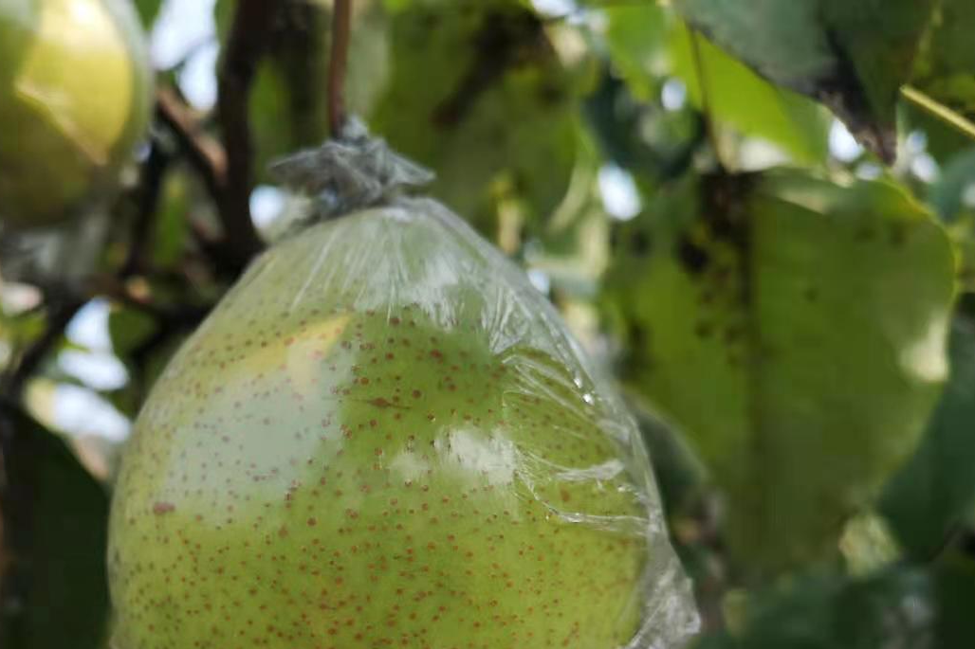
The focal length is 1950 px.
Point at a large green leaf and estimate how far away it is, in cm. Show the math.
Pixel: (786, 343)
Opposite edges: (762, 176), (818, 555)
Size in the image = √((818 - 762)² + (555 - 176)²) = 383 px
Real size ≈ 8.8 cm
Distance = focal length × real size / size in the image = 1950 × 8.8 / 383 = 44.8 cm
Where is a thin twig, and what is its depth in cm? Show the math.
Pixel: (706, 97)
Opposite edges: (689, 27), (722, 171)
Size in the image = √((722 - 689)² + (171 - 27)²) = 148 px
Real size ≈ 3.4 cm
Distance = focal length × real size / size in the image = 1950 × 3.4 / 148 = 44.8 cm
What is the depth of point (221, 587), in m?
0.34
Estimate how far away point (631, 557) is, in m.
0.36
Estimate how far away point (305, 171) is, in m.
0.40
